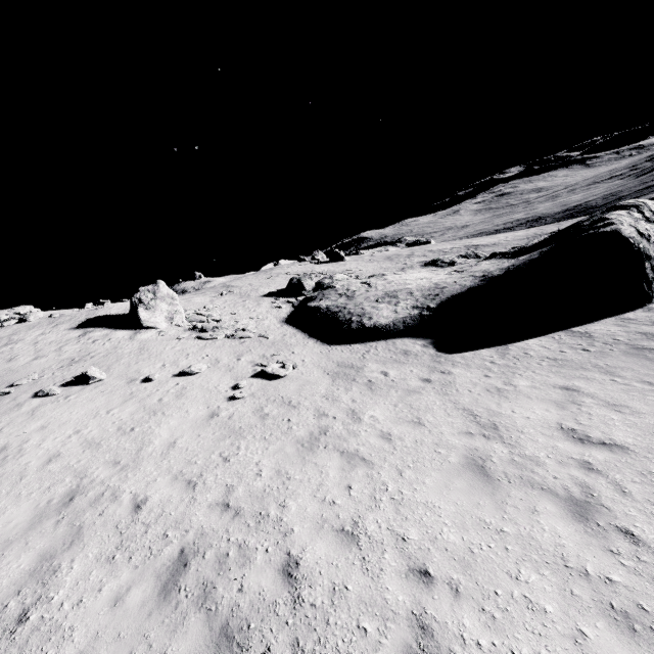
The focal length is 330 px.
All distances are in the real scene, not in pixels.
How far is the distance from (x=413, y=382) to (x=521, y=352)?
17.8 feet

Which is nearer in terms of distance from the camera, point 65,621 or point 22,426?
point 65,621

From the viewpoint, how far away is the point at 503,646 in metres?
3.74

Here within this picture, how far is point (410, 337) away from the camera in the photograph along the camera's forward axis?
1836 cm

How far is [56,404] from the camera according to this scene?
12.6 m

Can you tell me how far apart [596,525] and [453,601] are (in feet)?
8.87

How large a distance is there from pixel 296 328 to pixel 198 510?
15980 millimetres

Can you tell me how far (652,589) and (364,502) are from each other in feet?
13.2

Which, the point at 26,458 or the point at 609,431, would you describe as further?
the point at 26,458

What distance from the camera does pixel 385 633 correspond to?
13.3 feet

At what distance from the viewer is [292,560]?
17.4 feet

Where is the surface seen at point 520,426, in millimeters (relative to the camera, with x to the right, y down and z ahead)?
(4830, 2485, 8156)

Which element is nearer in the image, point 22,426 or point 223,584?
point 223,584

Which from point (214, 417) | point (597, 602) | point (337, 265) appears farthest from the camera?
point (337, 265)

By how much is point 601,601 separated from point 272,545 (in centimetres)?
465

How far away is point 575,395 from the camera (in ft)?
30.5

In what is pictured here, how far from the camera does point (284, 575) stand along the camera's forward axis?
5.05 meters

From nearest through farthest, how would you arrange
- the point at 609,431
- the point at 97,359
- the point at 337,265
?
the point at 609,431, the point at 97,359, the point at 337,265

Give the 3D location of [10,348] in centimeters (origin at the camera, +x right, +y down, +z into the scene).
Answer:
(-1877, 130, 1941)

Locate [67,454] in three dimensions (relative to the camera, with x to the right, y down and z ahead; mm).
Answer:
(-7489, 3678, 9453)

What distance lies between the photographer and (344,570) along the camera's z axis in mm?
4961

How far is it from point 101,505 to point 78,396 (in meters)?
7.66

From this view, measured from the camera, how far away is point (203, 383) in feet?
45.5
